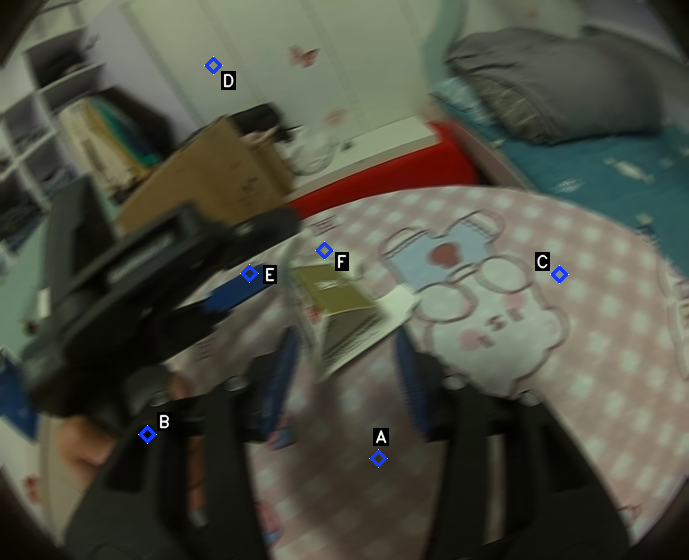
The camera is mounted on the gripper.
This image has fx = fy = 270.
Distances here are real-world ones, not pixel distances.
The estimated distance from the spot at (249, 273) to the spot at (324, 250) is 6 cm.
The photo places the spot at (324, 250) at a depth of 21 cm.
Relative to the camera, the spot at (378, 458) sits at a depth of 10 cm.
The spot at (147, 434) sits 5 cm from the camera.
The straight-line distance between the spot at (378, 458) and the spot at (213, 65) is 142 cm.
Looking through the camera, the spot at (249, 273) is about 19 cm away.
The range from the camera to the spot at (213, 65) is 86 cm.
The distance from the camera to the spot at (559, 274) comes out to 12 cm.
